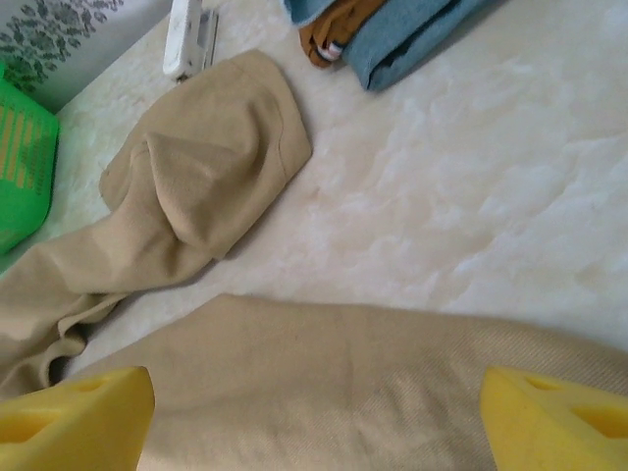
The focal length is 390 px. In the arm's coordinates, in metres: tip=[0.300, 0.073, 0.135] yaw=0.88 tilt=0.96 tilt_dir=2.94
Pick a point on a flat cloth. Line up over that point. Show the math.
Flat cloth: at (324, 382)
Going straight down, the gripper lands at: (442, 384)
Offset right in the image: about -0.061 m
Offset up in the image: about 0.002 m
Image right, in the arm's axes = (cos(yaw), sin(yaw)) = (cos(0.88), sin(0.88)) = (0.637, 0.771)
Image up, in the arm's axes = (-sin(yaw), cos(yaw)) = (-0.771, 0.637)
Move = offset right * image right + offset up * image up = -0.061 * (0.637, 0.771) + 0.002 * (-0.771, 0.637) = (-0.040, -0.046) m
New position = tip + move = (0.300, 0.073) + (-0.040, -0.046) = (0.260, 0.027) m
Length of the move = sqrt((-0.040)^2 + (-0.046)^2) = 0.061 m
Lined up already (within 0.02 m)? 0.061 >= 0.02, so no
